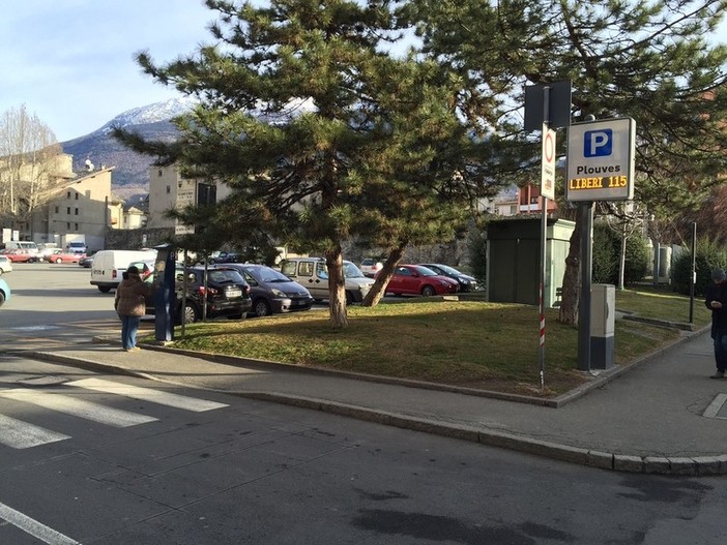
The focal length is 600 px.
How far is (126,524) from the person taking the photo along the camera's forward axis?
4129 mm

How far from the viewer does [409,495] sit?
15.9 ft

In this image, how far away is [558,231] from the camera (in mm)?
20719

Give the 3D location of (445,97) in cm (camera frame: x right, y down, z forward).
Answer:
(159, -338, 1151)

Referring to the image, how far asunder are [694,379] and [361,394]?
5.65 m

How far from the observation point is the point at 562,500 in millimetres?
4859

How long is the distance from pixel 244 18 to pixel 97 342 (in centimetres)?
752

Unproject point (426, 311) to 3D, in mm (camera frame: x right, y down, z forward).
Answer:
(1693, 1063, 16109)

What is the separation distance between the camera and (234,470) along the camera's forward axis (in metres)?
5.35

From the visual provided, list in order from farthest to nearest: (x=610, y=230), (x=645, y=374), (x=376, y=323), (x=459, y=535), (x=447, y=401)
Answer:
(x=610, y=230), (x=376, y=323), (x=645, y=374), (x=447, y=401), (x=459, y=535)

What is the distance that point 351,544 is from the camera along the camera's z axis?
154 inches

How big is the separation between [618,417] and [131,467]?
5527 mm

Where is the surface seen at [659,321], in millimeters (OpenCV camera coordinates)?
(8447, 1391, 17031)

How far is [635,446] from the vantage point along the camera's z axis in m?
6.08

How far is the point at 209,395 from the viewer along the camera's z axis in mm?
8609

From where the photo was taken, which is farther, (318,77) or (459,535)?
(318,77)

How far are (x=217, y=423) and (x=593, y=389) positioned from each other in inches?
212

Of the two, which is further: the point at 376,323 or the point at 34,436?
the point at 376,323

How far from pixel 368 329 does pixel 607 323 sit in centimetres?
485

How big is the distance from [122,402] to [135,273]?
4531 mm

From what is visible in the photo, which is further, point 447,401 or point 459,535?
point 447,401

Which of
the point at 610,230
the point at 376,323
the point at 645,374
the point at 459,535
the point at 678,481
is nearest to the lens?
the point at 459,535

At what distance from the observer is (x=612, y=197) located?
948 centimetres
